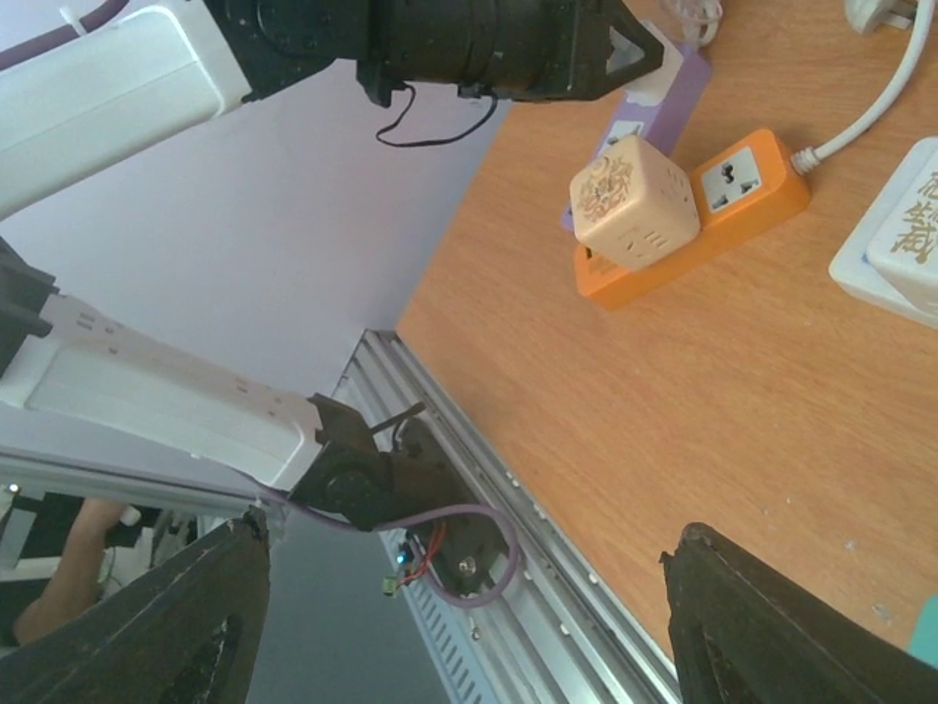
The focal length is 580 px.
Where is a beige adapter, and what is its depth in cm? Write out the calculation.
Pixel: (636, 216)
Opposite edges: (588, 247), (679, 169)
Span in pixels = √((679 − 588)² + (247 − 169)²) = 120 px
Physical span ≈ 7.3 cm
Distance = focal length × physical span ÷ span in pixels = 580 × 7.3 ÷ 120 = 35.3 cm
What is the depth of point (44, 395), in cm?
33.2
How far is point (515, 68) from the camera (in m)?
0.354
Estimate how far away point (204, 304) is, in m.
0.684
